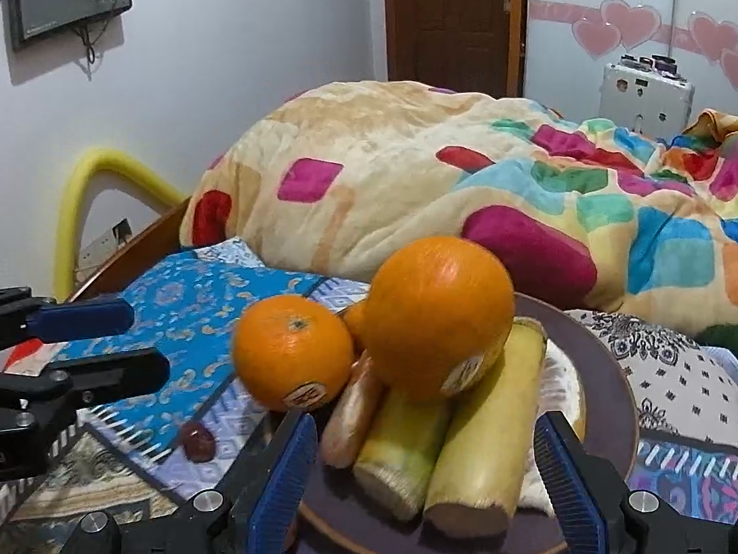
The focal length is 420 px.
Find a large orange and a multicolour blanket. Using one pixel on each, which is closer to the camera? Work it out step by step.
Large orange: pixel (440, 301), depth ≈ 14.9 cm
Multicolour blanket: pixel (720, 237), depth ≈ 43.8 cm
Comparison: 14.9 < 43.8
Closer: large orange
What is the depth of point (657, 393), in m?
0.220
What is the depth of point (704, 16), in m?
1.141
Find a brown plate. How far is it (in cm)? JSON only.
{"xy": [335, 507], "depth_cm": 16.5}
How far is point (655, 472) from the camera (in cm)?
18.3
